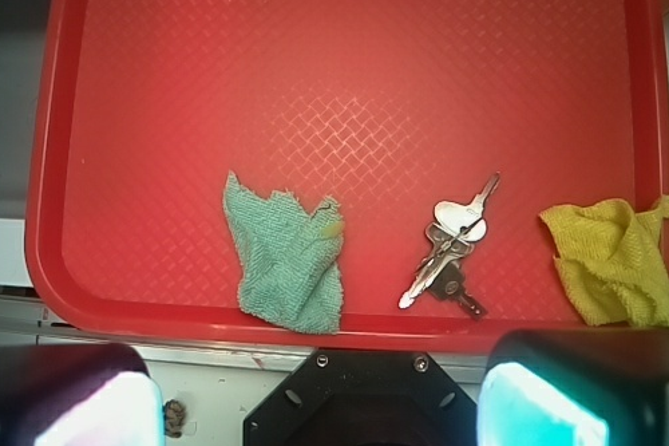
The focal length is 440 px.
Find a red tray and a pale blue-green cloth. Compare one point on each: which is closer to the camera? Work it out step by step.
Red tray: at (353, 32), depth ~ 29.8 cm
Pale blue-green cloth: at (285, 252), depth ~ 26.7 cm
Compare the depths: 26.7 < 29.8
Closer: pale blue-green cloth
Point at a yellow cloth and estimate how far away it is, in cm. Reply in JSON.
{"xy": [612, 257], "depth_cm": 25.5}
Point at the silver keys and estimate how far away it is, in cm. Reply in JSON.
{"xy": [448, 244], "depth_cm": 27.9}
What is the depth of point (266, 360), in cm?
28.2
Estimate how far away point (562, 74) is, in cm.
29.2
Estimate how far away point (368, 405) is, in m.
0.248
